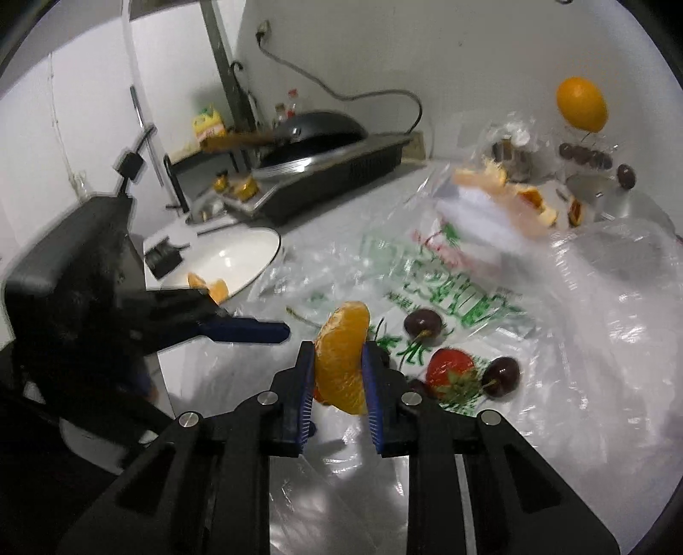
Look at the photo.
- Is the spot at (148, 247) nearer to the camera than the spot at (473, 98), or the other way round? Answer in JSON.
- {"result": "spot at (473, 98)"}
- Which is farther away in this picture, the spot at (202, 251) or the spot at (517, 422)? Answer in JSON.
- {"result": "spot at (202, 251)"}
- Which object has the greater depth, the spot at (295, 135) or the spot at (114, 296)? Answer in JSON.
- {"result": "spot at (295, 135)"}
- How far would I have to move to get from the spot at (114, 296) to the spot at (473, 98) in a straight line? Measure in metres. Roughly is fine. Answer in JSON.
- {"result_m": 0.67}
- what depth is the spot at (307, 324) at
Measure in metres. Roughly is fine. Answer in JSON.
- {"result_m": 0.23}
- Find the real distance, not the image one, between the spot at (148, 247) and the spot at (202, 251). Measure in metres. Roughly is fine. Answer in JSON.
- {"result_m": 0.48}
